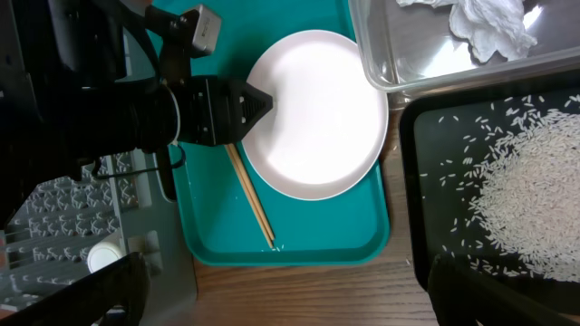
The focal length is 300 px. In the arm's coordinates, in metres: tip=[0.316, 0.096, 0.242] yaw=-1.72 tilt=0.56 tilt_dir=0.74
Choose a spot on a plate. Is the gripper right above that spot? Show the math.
Plate: at (313, 144)
Spot straight below the gripper: (389, 176)
Error right in the picture ≈ -0.088 m
Error up in the picture ≈ 0.033 m
Picture right, in the arm's axes = (cos(yaw), sin(yaw)) = (cos(-1.72), sin(-1.72)) = (-0.149, -0.989)
Picture up, in the arm's axes = (-sin(yaw), cos(yaw)) = (0.989, -0.149)
Move = error right · picture right + error up · picture up = -0.088 · (-0.149, -0.989) + 0.033 · (0.989, -0.149) = (0.046, 0.082) m
New position = tip + move = (0.316, 0.096) + (0.046, 0.082) = (0.362, 0.178) m
Length of the move = √(0.046² + 0.082²) = 0.094 m
Lined up (within 0.02 m)? 0.094 ≥ 0.02, so no
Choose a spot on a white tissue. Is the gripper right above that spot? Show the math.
White tissue: at (486, 21)
Spot straight below the gripper: (389, 176)
Error right in the picture ≈ 0.075 m
Error up in the picture ≈ 0.135 m
Picture right, in the arm's axes = (cos(yaw), sin(yaw)) = (cos(-1.72), sin(-1.72)) = (-0.149, -0.989)
Picture up, in the arm's axes = (-sin(yaw), cos(yaw)) = (0.989, -0.149)
Move = error right · picture right + error up · picture up = 0.075 · (-0.149, -0.989) + 0.135 · (0.989, -0.149) = (0.122, -0.094) m
New position = tip + move = (0.316, 0.096) + (0.122, -0.094) = (0.438, 0.002) m
Length of the move = √(0.122² + (-0.094)²) = 0.154 m
Lined up (within 0.02 m)? 0.154 ≥ 0.02, so no
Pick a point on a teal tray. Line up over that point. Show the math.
Teal tray: at (331, 231)
Spot straight below the gripper: (389, 176)
Error right in the picture ≈ -0.064 m
Error up in the picture ≈ -0.069 m
Picture right, in the arm's axes = (cos(yaw), sin(yaw)) = (cos(-1.72), sin(-1.72)) = (-0.149, -0.989)
Picture up, in the arm's axes = (-sin(yaw), cos(yaw)) = (0.989, -0.149)
Move = error right · picture right + error up · picture up = -0.064 · (-0.149, -0.989) + (-0.069) · (0.989, -0.149) = (-0.059, 0.074) m
New position = tip + move = (0.316, 0.096) + (-0.059, 0.074) = (0.257, 0.170) m
Length of the move = √((-0.059)² + 0.074²) = 0.095 m
Lined up before moving (within 0.02 m)? 0.095 ≥ 0.02, so no
